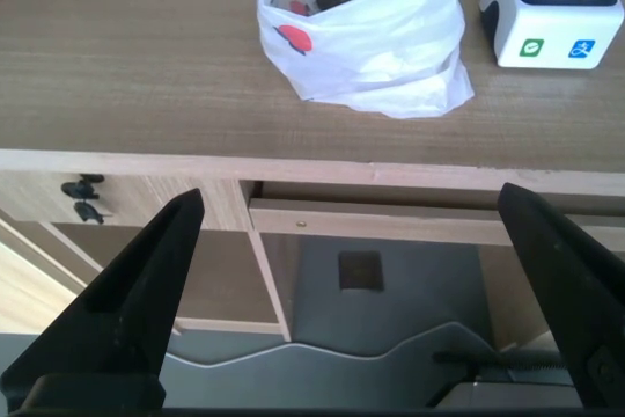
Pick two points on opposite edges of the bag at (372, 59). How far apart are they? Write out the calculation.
True span ≈ 13.9 cm
Opposite edges: (269, 59), (458, 59)
Apparent span = 458 − 269 = 189 px
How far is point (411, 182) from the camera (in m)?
0.296
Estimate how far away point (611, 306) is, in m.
0.078
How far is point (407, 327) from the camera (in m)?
0.826
